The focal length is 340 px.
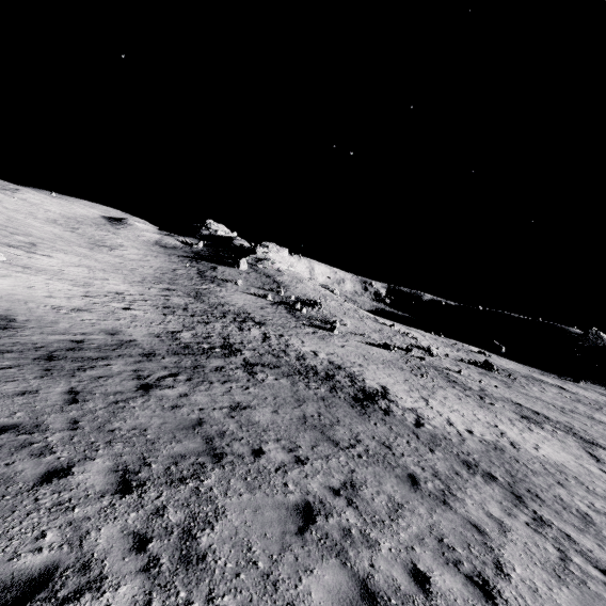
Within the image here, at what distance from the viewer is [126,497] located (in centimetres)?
535

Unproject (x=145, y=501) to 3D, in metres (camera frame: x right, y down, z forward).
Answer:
(-2.45, 3.08, 5.39)

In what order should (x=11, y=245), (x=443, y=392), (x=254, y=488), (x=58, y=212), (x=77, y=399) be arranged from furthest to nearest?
(x=58, y=212) → (x=11, y=245) → (x=443, y=392) → (x=77, y=399) → (x=254, y=488)

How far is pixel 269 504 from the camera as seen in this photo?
20.4 feet

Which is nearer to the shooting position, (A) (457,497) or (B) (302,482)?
(B) (302,482)

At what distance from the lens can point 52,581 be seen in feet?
11.8

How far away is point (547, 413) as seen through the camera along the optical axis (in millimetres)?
32503

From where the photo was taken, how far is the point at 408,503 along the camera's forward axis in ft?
25.6

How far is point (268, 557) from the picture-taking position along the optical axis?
16.0 ft

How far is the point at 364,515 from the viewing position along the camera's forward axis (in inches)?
266

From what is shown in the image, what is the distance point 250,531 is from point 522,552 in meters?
5.74

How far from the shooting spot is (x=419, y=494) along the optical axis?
8417 millimetres

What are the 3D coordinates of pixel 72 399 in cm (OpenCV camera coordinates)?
(-585, 243, 865)

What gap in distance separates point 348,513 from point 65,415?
6.41 m

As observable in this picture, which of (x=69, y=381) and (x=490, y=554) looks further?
(x=69, y=381)

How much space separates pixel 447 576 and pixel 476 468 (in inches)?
292

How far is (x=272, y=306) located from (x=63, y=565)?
51.5m

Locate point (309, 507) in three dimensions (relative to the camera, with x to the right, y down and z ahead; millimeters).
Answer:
(122, 3779, 6498)

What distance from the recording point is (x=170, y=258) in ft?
239

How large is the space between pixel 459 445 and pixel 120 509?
13274 millimetres

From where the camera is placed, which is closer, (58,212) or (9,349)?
(9,349)

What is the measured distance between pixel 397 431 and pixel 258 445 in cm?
709

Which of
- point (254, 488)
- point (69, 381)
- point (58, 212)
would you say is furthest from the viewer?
point (58, 212)
